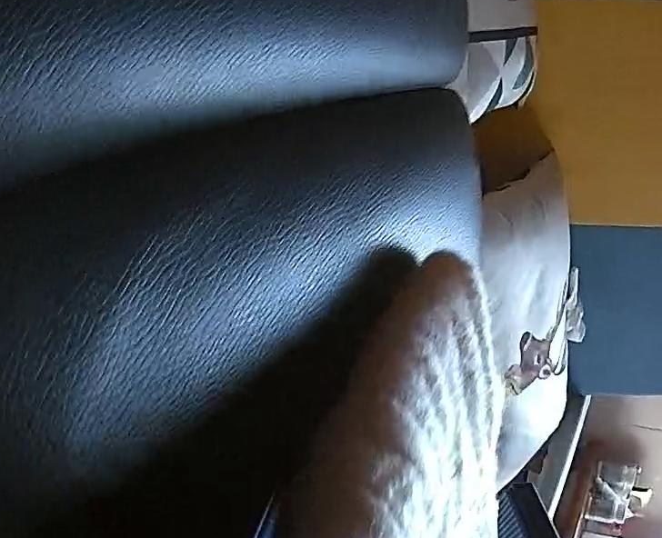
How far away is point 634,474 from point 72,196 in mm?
1488

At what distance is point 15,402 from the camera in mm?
79

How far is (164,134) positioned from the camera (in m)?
0.111

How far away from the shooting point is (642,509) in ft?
4.254

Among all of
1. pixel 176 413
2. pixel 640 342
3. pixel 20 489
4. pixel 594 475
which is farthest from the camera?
pixel 594 475

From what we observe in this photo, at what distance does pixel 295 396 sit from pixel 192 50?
8.9cm

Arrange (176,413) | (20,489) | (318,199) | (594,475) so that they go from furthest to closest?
(594,475)
(318,199)
(176,413)
(20,489)

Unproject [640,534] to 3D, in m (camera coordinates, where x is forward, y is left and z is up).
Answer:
(1.352, -0.926, -0.785)

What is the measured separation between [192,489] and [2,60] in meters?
0.092

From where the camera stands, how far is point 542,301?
71.5 cm

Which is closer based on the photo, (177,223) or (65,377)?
(65,377)

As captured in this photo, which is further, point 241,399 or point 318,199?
point 318,199

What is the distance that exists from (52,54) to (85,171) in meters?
0.023

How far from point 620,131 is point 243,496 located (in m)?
0.783

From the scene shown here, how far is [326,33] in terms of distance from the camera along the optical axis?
15.5 cm

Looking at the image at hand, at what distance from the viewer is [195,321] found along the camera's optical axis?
11.6 centimetres

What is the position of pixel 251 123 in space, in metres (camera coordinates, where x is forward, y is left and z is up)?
(0.136, 0.020, 0.037)

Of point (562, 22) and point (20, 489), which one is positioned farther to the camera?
point (562, 22)

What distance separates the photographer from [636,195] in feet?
2.465

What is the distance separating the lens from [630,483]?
47.24 inches

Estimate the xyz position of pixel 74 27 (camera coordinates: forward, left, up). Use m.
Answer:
(0.086, 0.046, 0.044)

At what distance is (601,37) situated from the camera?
2.199 feet

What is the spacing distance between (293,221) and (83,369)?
6.9cm
